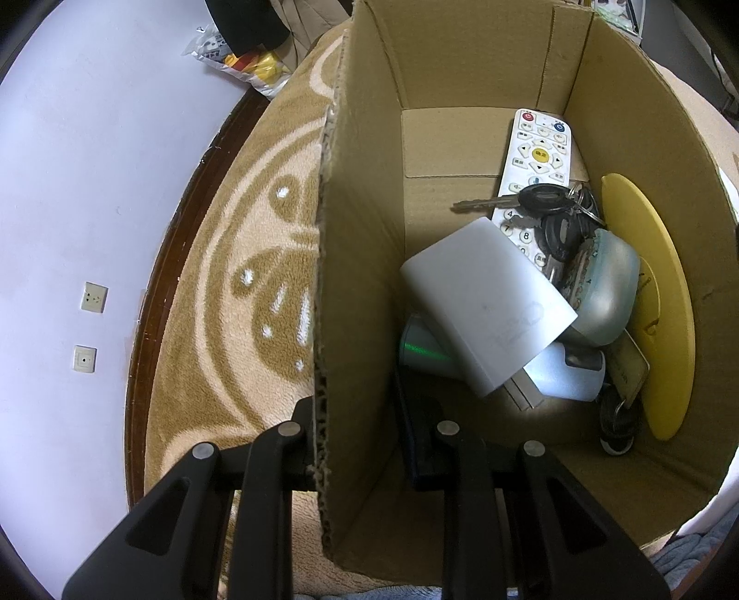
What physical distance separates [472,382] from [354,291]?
5.3 cm

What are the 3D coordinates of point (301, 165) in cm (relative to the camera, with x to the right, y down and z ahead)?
(-5.5, -11.6, 22.1)

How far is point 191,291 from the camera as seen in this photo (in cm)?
23.4

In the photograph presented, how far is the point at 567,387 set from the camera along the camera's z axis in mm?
106

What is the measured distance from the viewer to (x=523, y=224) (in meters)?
0.132

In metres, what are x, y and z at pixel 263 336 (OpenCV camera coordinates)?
(-0.075, 0.026, 0.199)

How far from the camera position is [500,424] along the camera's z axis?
0.131 m

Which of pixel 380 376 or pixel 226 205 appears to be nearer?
pixel 380 376

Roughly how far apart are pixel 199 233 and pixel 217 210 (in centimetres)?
3.2

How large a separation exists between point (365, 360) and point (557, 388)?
0.315ft

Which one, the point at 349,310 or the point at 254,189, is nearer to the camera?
the point at 349,310

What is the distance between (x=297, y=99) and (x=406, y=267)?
27.5 cm

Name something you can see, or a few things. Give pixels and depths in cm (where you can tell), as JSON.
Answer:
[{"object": "white remote", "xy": [535, 171], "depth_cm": 13.5}, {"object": "carpet", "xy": [240, 221], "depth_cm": 22.9}, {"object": "silver-grey rounded case", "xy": [605, 291], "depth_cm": 8.8}, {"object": "cardboard box", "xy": [461, 56]}, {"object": "white rectangular block", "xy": [485, 300], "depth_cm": 9.3}, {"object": "yellow disc", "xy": [655, 300]}]

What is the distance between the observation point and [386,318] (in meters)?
0.115

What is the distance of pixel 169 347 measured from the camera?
229 millimetres

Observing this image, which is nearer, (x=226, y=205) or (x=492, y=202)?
(x=492, y=202)

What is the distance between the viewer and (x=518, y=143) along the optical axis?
14.0 cm

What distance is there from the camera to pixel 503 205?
13.8 cm
